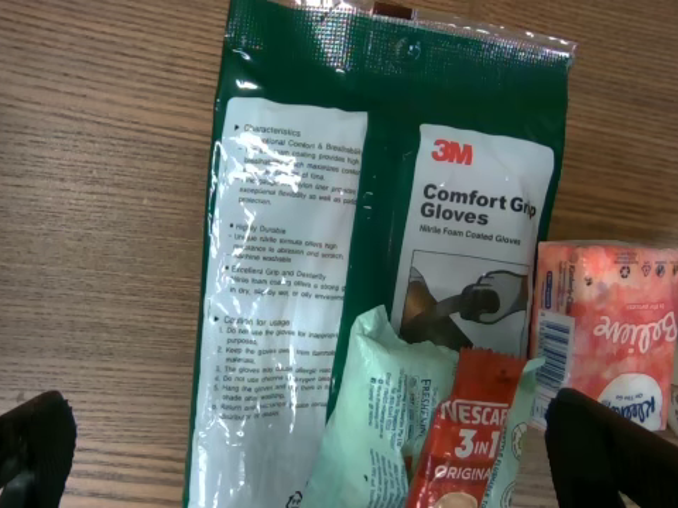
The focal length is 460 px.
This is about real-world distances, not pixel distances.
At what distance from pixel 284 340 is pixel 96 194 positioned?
3.48 inches

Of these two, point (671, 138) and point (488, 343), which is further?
point (671, 138)

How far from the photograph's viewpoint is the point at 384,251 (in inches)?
6.84

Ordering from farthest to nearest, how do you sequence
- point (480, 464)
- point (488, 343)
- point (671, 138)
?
point (671, 138) → point (488, 343) → point (480, 464)

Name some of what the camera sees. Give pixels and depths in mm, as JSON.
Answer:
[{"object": "red coffee sachet", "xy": [468, 438], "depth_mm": 141}, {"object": "pale green sachet", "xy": [376, 411], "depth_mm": 145}]

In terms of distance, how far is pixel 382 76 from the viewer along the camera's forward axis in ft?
0.58

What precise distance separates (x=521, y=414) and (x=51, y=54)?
0.687 feet

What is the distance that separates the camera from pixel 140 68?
165 millimetres

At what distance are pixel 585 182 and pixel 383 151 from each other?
95 mm

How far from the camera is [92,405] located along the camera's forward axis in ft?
0.56

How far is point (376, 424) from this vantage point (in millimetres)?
146

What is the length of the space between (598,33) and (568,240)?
0.09 meters

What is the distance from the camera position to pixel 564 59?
7.67 inches

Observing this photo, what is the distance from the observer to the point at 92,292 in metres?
0.17

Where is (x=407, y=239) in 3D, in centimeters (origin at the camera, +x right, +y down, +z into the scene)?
(2.5, -0.6, 17.5)

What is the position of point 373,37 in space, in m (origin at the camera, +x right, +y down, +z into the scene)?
(0.013, -0.083, 0.177)

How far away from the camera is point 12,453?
71 millimetres

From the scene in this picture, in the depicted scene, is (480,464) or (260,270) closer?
(480,464)
